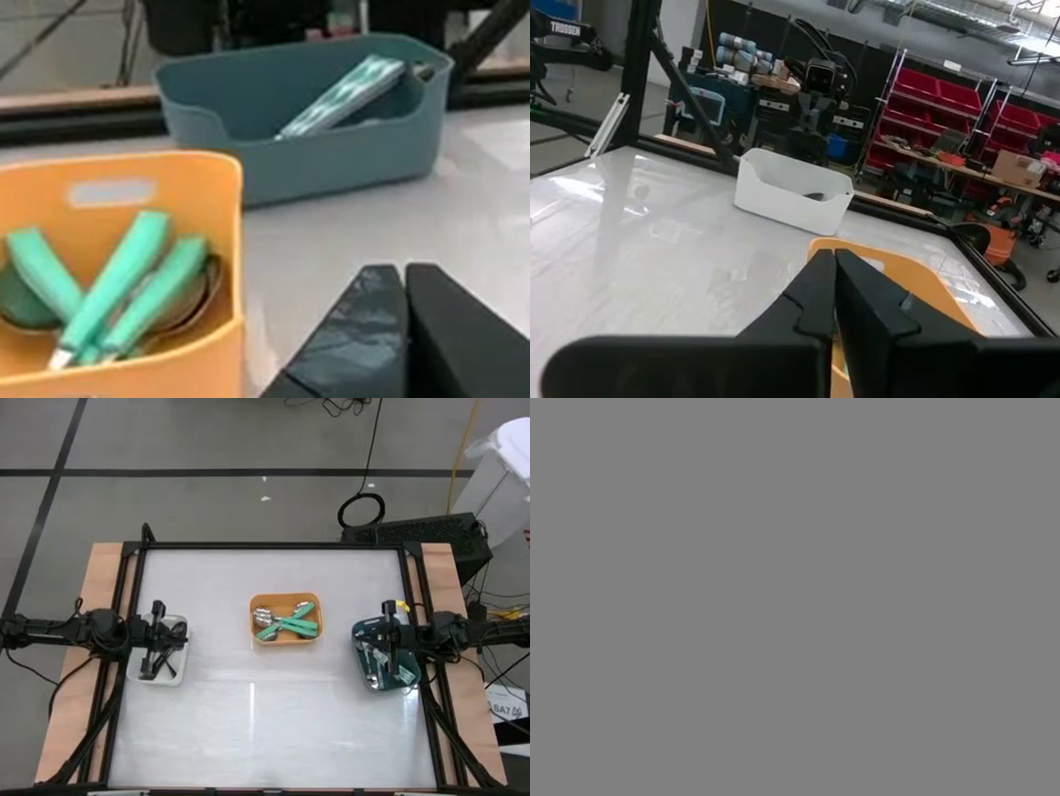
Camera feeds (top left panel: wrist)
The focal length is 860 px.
Of the two, pixel x=451, y=235 and pixel x=507, y=75, which one is farther back?

pixel x=507, y=75

camera to pixel x=507, y=396 distance pls

7 cm

Depth reading at pixel x=3, y=86?

378 cm

